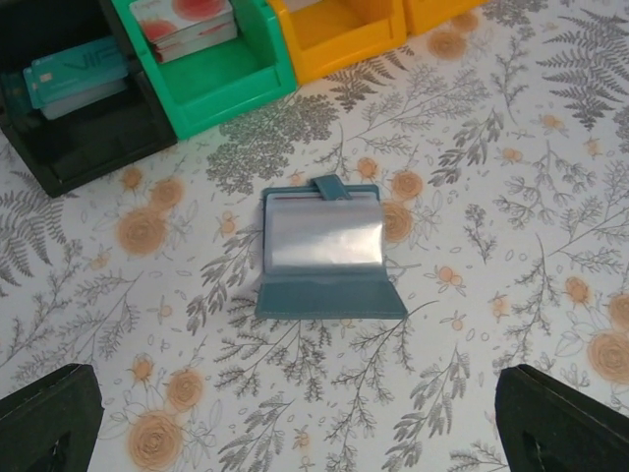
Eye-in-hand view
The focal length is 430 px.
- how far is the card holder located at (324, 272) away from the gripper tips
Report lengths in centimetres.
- 26 centimetres
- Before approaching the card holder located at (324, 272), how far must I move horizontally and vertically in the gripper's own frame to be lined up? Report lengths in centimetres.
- right: 2 centimetres; down: 10 centimetres
